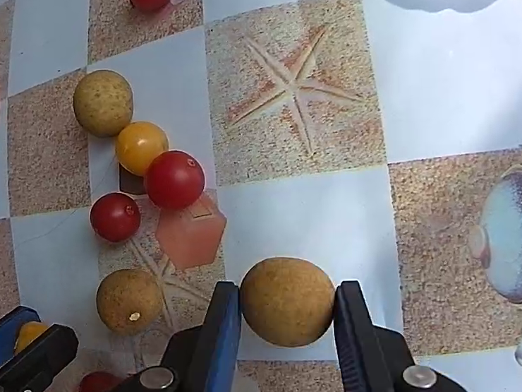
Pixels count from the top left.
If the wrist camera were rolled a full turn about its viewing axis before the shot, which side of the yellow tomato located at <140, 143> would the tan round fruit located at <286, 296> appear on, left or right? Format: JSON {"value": "right"}
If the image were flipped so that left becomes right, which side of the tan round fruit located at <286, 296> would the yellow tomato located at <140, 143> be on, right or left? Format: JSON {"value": "right"}
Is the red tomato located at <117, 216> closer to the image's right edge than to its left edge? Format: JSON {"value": "no"}
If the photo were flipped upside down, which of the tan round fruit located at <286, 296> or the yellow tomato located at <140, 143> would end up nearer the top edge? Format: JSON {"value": "the tan round fruit"}
